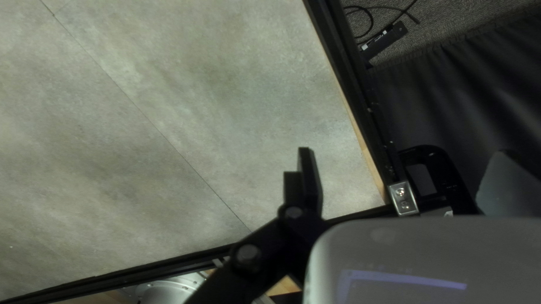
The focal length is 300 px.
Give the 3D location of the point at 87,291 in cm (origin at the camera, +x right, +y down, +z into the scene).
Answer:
(-28.6, 21.7, 47.9)

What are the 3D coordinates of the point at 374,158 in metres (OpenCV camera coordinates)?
(0.096, 0.003, 0.276)

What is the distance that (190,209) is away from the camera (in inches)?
13.84

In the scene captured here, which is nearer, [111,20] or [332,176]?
[111,20]

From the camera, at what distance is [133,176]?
0.33 metres

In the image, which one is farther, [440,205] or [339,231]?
[440,205]

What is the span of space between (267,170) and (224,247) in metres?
0.14

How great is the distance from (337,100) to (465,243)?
0.18m

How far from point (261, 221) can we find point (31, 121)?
0.25m

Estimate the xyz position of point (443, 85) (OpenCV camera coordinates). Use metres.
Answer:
(0.465, -0.183, 0.807)

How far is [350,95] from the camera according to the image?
0.787 feet

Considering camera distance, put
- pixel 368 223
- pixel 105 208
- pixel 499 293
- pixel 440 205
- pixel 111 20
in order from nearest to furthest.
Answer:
pixel 499 293
pixel 368 223
pixel 111 20
pixel 440 205
pixel 105 208

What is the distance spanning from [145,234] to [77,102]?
0.636 ft

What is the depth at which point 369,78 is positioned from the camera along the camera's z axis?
0.23m

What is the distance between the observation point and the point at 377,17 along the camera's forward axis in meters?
0.95

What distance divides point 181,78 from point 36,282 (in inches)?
20.00

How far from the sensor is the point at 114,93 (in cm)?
25.9

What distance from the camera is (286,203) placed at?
117 millimetres

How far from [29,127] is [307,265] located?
1.085ft

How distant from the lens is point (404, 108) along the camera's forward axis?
0.82 meters

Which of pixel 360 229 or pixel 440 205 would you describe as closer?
pixel 360 229

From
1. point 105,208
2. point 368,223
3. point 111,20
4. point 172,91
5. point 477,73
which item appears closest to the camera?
point 368,223

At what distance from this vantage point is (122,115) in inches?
10.78
